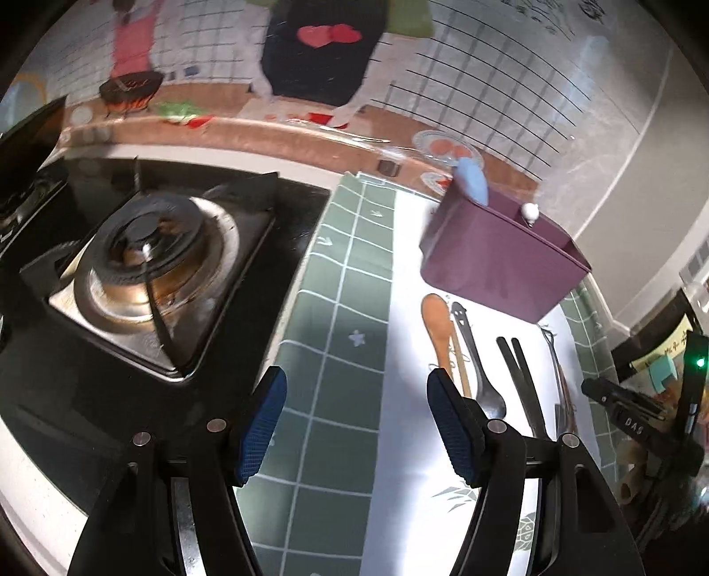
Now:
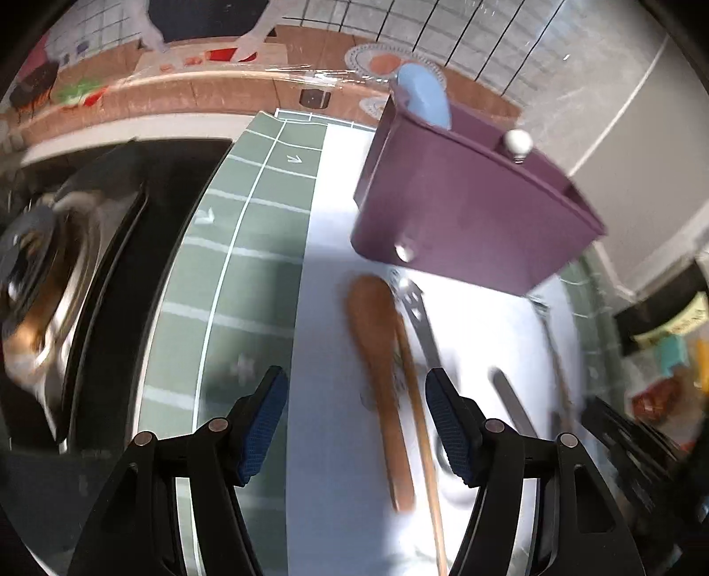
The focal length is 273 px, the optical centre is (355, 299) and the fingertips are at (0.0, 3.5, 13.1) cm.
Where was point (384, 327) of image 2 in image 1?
[443, 327]
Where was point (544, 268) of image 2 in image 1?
[547, 302]
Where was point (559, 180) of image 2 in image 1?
[561, 239]
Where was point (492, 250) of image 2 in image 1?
[511, 285]
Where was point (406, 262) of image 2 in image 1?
[454, 291]
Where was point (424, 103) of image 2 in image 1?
[473, 187]
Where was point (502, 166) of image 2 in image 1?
[517, 229]
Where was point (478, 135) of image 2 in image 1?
[505, 208]
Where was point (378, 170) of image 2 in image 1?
[443, 232]
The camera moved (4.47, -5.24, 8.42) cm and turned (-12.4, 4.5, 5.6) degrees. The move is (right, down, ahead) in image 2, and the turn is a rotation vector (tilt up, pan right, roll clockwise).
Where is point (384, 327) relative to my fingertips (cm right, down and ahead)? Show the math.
Same point in image 1: (443, 327)
Lens distortion: small
Without the rotation = (443, 327) rotated by (12.4, -4.5, -5.6) degrees = (420, 260)
Shift in y = 260 - 327 = -67 px
Pixels from centre = 260 - 299 = -39 px
Depth = (focal length * move down - pixels from centre * move ahead) / shift = (273 * (-5.24) - (-39) * 8.42) / (-67) = (-1430.52 - (-328.38)) / (-67) = -1102.14 / (-67) = 16.4 cm
Right of the camera = (x - centre x) * depth / focal length = (384 - 355) * 16.4 / 273 = 1.7 cm
Down from the camera = (y - centre y) * depth / focal length = (327 - 299) * 16.4 / 273 = 1.7 cm
Offset = (right, down, depth) - fingertips = (1.7, 1.7, 16.4) - (0.0, 3.5, 13.1) = (1.7, -1.8, 3.3) cm
Would closing now pinch that exact spot? no
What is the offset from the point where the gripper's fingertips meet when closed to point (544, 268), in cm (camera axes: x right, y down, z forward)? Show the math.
Same point in image 1: (547, 302)
Lens distortion: large, but it has little effect on this depth
Without the rotation = (547, 302) rotated by (12.4, -4.5, -5.6) degrees = (518, 226)
Shift in y = 226 - 268 = -42 px
Pixels from centre = 226 - 299 = -73 px
Depth = (focal length * move down - pixels from centre * move ahead) / shift = (273 * (-5.24) - (-73) * 8.42) / (-42) = (-1430.52 - (-614.66)) / (-42) = -815.86 / (-42) = 19.4 cm
Right of the camera: about 16.4 cm
Down from the camera: about -2.7 cm
Offset = (right, down, depth) - fingertips = (16.4, -2.7, 19.4) - (0.0, 3.5, 13.1) = (16.4, -6.2, 6.3) cm
Would closing now pinch that exact spot? no
